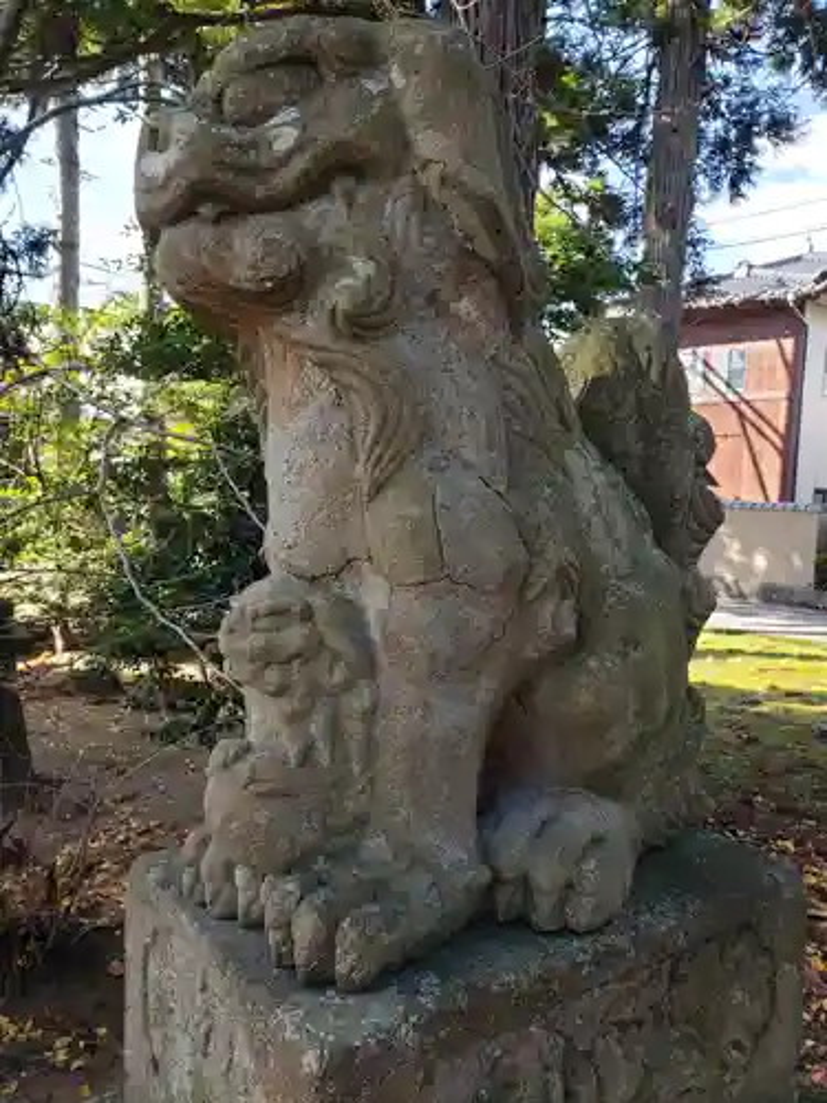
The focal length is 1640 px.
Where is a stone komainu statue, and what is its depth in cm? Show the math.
Position in the image: (422, 512)
Edges: (342, 16), (501, 916)
Size in the image = sqrt((501 - 342)^2 + (916 - 16)^2) = 914 px
Real size: about 80.0 cm
Depth = focal length * real size / size in the image = 1640 * 80.0 / 914 = 143.5 cm
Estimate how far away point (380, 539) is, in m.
1.422
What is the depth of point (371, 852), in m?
1.427
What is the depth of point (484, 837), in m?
1.487
